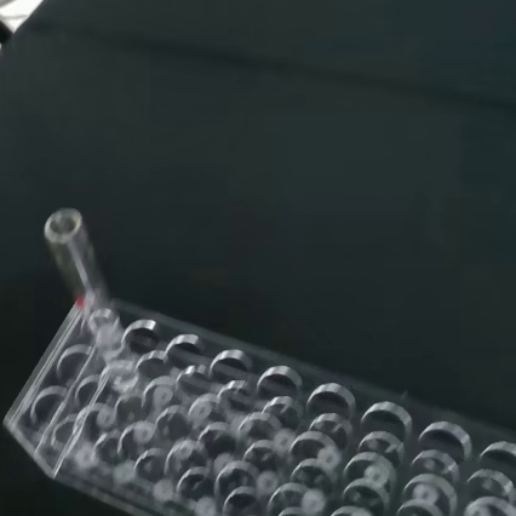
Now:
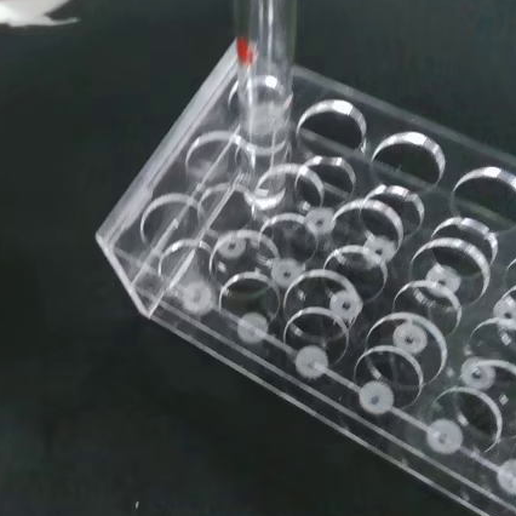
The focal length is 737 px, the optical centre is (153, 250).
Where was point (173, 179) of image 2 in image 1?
[52, 378]
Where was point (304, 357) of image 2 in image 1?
[158, 488]
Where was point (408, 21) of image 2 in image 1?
[210, 256]
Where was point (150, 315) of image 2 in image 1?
[55, 474]
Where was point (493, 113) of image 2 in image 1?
[266, 310]
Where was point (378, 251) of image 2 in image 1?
[201, 408]
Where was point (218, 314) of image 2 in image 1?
[101, 466]
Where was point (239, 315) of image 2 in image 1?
[114, 465]
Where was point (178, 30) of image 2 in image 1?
[64, 276]
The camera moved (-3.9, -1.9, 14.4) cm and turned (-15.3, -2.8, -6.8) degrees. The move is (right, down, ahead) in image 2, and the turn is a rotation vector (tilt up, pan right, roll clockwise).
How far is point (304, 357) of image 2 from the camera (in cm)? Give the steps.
Match in image 1: (158, 488)
Lens distortion: small
With the camera's turn undone = (158, 488) rotated by (15.3, 2.8, 6.8) degrees = (178, 285)
Parallax in x = 178 - 304 = -126 px
Pixels from centre = 178 - 153 = 25 px
Depth = (focal length · move right - pixels from centre · move ahead) / parallax = (737 · (-3.9) - 25 · 14.4) / (-126) = (-2874.3 - 360) / (-126) = -3234.3 / (-126) = 25.7 cm
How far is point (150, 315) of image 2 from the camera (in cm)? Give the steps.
Match in image 1: (55, 474)
Lens distortion: small
With the camera's turn undone = (55, 474) rotated by (15.3, 2.8, 6.8) degrees = (82, 260)
Parallax in x = 82 - 150 = -68 px
Pixels from centre = 82 - 153 = -71 px
Depth = (focal length · move right - pixels from centre · move ahead) / parallax = (737 · (-3.9) - (-71) · 14.4) / (-68) = (-2874.3 - (-1022.4)) / (-68) = -1851.9 / (-68) = 27.2 cm
